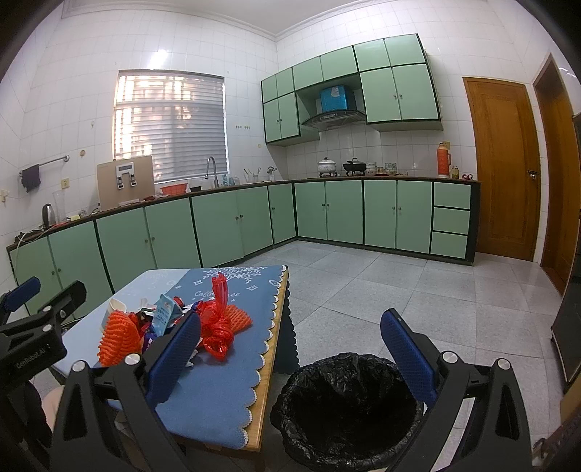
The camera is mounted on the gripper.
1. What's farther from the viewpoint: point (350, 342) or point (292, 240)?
point (292, 240)
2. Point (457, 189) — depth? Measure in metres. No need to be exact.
about 1.5m
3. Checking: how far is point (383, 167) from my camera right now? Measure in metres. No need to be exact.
about 2.2m
